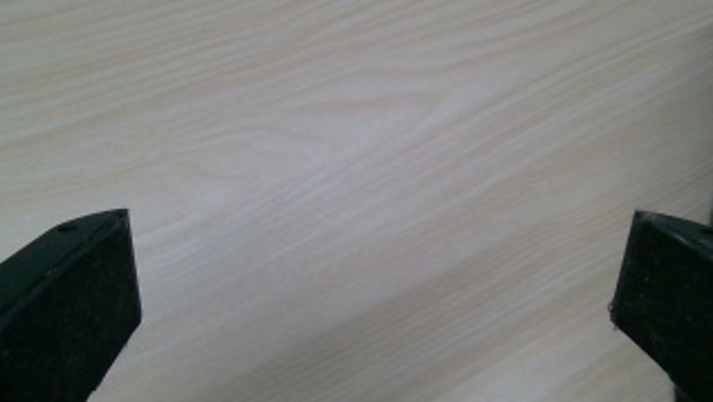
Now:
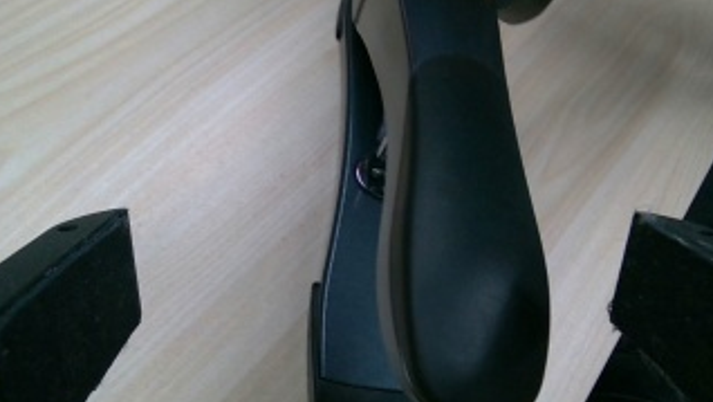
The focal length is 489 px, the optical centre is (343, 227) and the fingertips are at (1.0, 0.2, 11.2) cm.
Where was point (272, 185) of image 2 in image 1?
[654, 189]
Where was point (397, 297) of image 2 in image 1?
out of view
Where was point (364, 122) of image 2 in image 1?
out of view
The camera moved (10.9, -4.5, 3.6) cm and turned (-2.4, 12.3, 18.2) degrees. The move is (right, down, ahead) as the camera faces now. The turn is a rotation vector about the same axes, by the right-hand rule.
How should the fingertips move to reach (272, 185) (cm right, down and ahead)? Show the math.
Same point in image 1: (654, 189)
Lens distortion: small
Without the rotation = (654, 189) rotated by (2.4, -12.3, -18.2) degrees = (499, 102)
Parallax in x = 499 - 272 = 227 px
Pixels from centre = 499 - 343 = 156 px
Depth = (focal length · move right - pixels from centre · move ahead) / parallax = (489 · 10.9 - 156 · 3.6) / 227 = (5330.1 - 561.6) / 227 = 4768.5 / 227 = 21.0 cm
Right of the camera = (x - centre x) · depth / focal length = (272 - 343) · 21.0 / 489 = -3.0 cm
Down from the camera = (y - centre y) · depth / focal length = (185 - 227) · 21.0 / 489 = -1.8 cm
Offset = (right, down, depth) - fingertips = (-3.0, -1.8, 21.0) - (1.0, 0.2, 11.2) = (-4.0, -2.0, 9.8) cm
Is that point where the fingertips would close? no
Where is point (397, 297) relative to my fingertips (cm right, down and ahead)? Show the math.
Same point in image 1: out of view, so can't triangulate
Depth ≈ 9.6 cm
Right of the camera = (x - centre x) · depth / focal length = (397 - 343) · 9.6 / 489 = 1.1 cm
Down from the camera = (y - centre y) · depth / focal length = (297 - 227) · 9.6 / 489 = 1.4 cm
Offset = (right, down, depth) - fingertips = (1.1, 1.4, 9.6) - (1.0, 0.2, 11.2) = (0.1, 1.2, -1.6) cm
Is that point where the fingertips would close? yes
